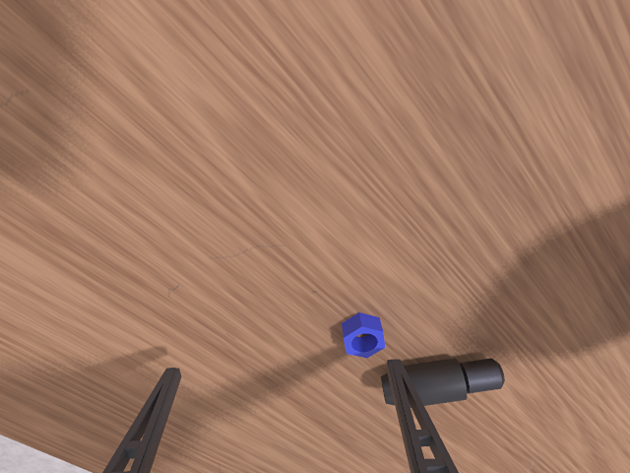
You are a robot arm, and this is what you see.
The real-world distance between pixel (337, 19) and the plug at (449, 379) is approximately 11.3 cm.
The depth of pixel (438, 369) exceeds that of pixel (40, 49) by 4.9 cm.
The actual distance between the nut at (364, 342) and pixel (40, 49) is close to 11.8 cm.
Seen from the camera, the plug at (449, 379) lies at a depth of 13.1 cm.
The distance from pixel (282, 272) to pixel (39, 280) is 7.3 cm.
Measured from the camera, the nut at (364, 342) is 13.3 cm away.
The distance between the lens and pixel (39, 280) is 11.7 cm.
